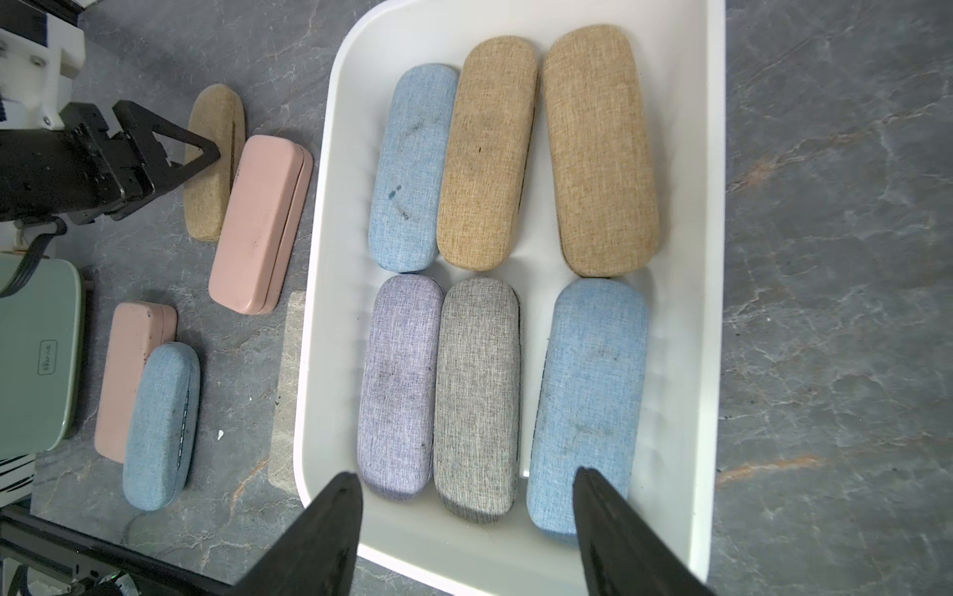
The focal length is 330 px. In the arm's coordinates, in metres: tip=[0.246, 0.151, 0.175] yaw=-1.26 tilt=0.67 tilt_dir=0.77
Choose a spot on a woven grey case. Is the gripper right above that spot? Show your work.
Woven grey case: at (478, 354)
Spot straight below the gripper: (535, 406)
Error right in the image ≈ -0.037 m
Error up in the image ≈ 0.031 m
Image right, in the arm's axes = (cos(yaw), sin(yaw)) = (cos(-1.26), sin(-1.26)) = (0.306, -0.952)
Image up, in the arm's axes = (-sin(yaw), cos(yaw)) = (0.952, 0.306)
Move = error right × image right + error up × image up = -0.037 × (0.306, -0.952) + 0.031 × (0.952, 0.306) = (0.018, 0.045) m
Goal = tip + move = (0.246, 0.151) + (0.018, 0.045) = (0.264, 0.196) m
Distance to move = √(0.018² + 0.045²) = 0.048 m
Lined up (within 0.02 m)? 0.048 ≥ 0.02, so no
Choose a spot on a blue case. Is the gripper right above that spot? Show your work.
Blue case: at (402, 232)
Spot straight below the gripper: (535, 406)
Error right in the image ≈ -0.100 m
Error up in the image ≈ 0.118 m
Image right, in the arm's axes = (cos(yaw), sin(yaw)) = (cos(-1.26), sin(-1.26)) = (0.306, -0.952)
Image up, in the arm's axes = (-sin(yaw), cos(yaw)) = (0.952, 0.306)
Move = error right × image right + error up × image up = -0.100 × (0.306, -0.952) + 0.118 × (0.952, 0.306) = (0.082, 0.131) m
Goal = tip + move = (0.246, 0.151) + (0.082, 0.131) = (0.328, 0.282) m
Distance to move = √(0.082² + 0.131²) = 0.155 m
Lined up (within 0.02 m)? 0.155 ≥ 0.02, so no
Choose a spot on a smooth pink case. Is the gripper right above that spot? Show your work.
Smooth pink case: at (266, 203)
Spot straight below the gripper: (535, 406)
Error right in the image ≈ -0.250 m
Error up in the image ≈ 0.160 m
Image right, in the arm's axes = (cos(yaw), sin(yaw)) = (cos(-1.26), sin(-1.26)) = (0.306, -0.952)
Image up, in the arm's axes = (-sin(yaw), cos(yaw)) = (0.952, 0.306)
Move = error right × image right + error up × image up = -0.250 × (0.306, -0.952) + 0.160 × (0.952, 0.306) = (0.076, 0.287) m
Goal = tip + move = (0.246, 0.151) + (0.076, 0.287) = (0.322, 0.438) m
Distance to move = √(0.076² + 0.287²) = 0.297 m
Lined up (within 0.02 m)? 0.297 ≥ 0.02, so no
